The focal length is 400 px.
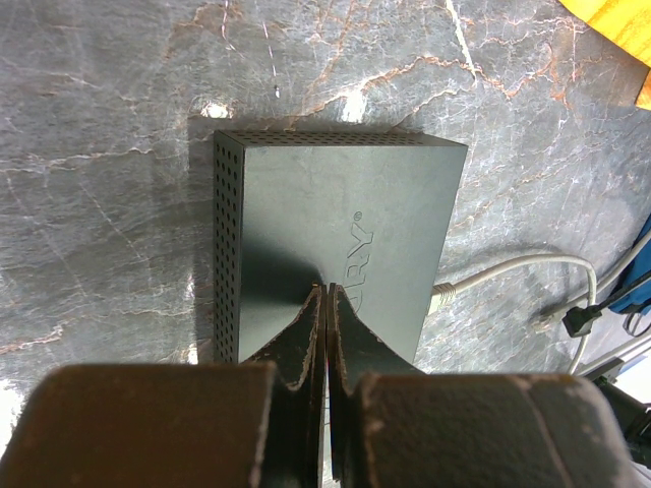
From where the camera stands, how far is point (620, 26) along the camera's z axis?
8.62 inches

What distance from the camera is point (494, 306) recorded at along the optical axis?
0.298 metres

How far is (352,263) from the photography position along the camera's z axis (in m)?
0.156

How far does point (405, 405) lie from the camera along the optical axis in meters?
0.032

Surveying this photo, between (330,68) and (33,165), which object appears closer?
(33,165)

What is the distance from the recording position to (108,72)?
0.108 meters

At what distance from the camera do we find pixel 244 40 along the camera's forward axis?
0.124 meters

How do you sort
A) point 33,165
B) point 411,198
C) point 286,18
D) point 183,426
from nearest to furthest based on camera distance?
point 183,426
point 33,165
point 286,18
point 411,198

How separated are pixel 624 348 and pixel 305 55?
69.2 cm

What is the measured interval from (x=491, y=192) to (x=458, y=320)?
0.093m

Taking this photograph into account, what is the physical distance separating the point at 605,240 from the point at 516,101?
0.240m

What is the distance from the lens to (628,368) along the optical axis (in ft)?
2.190

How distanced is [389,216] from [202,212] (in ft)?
0.228

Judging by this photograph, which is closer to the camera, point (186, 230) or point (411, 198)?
point (186, 230)

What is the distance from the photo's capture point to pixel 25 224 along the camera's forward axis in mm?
112

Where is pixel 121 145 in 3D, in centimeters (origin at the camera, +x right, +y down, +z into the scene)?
(-6.2, -3.0, 11.7)

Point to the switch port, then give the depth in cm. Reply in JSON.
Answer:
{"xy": [336, 224], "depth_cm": 14.3}

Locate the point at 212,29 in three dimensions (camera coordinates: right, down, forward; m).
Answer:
(-0.035, -0.064, 0.118)
